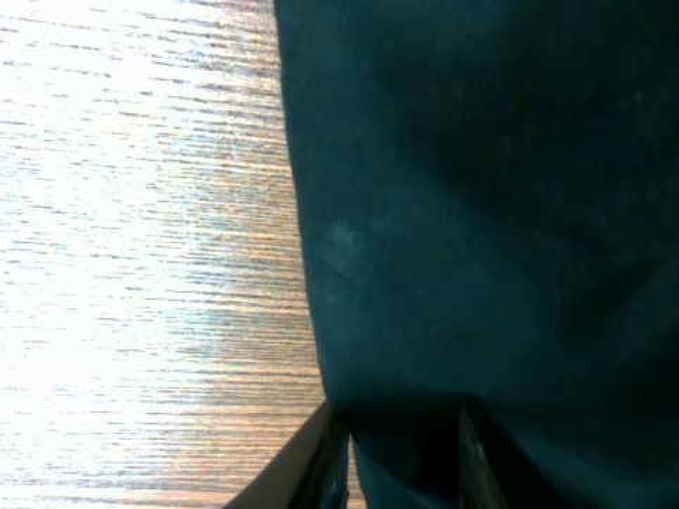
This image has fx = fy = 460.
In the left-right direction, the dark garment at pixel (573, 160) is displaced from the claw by 1.4 inches to the right.
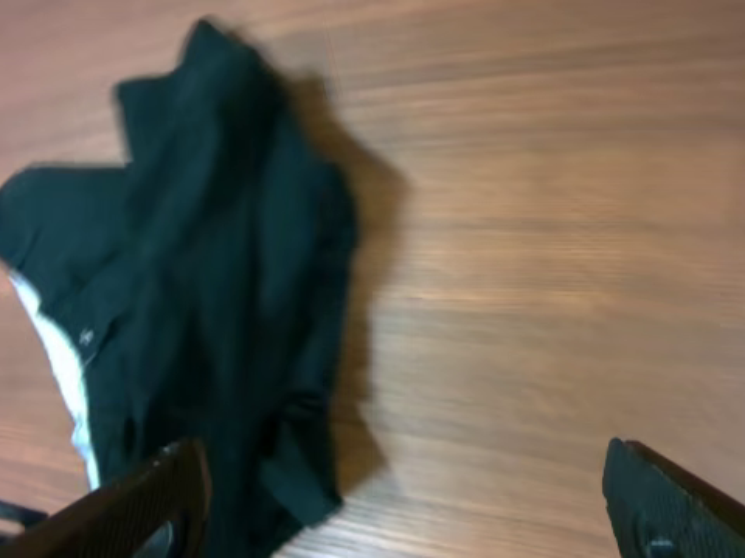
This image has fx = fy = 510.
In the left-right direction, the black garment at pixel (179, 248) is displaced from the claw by 5.7 inches to the left.
